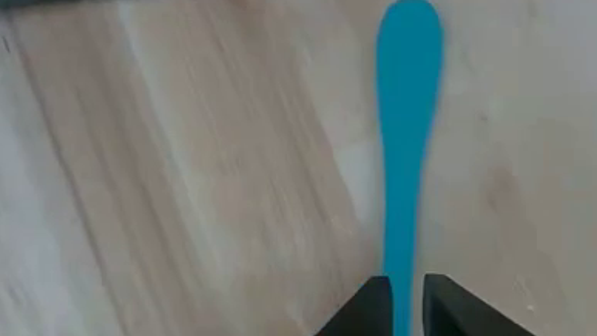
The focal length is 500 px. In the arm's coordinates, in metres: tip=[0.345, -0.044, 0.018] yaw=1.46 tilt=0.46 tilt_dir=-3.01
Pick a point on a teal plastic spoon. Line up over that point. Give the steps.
Teal plastic spoon: pixel (401, 161)
Spot straight below the gripper: (417, 290)
Offset right in the image ~ -0.004 m
Offset up in the image ~ 0.037 m
Image right, in the arm's axes = (cos(yaw), sin(yaw)) = (cos(1.46), sin(1.46)) = (0.111, 0.994)
Image up, in the arm's axes = (-sin(yaw), cos(yaw)) = (-0.994, 0.111)
Move = offset right * image right + offset up * image up = -0.004 * (0.111, 0.994) + 0.037 * (-0.994, 0.111) = (-0.037, 0.000) m
Target = tip + move = (0.345, -0.044) + (-0.037, 0.000) = (0.308, -0.044) m
Distance to move = sqrt((-0.037)**2 + 0.000**2) = 0.037 m
Already lined up (within 0.02 m)? 0.037 >= 0.02, so no
